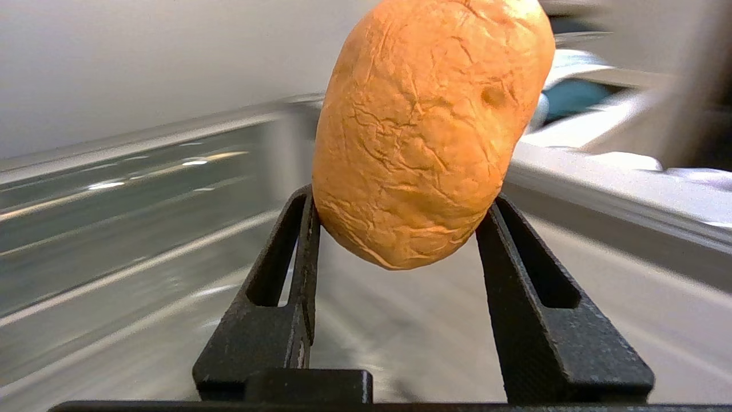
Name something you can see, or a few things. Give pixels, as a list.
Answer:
- fridge drawer (131,189)
- tan-brown oval potato (426,126)

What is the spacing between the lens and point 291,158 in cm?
49.3

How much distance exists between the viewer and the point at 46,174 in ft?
1.008
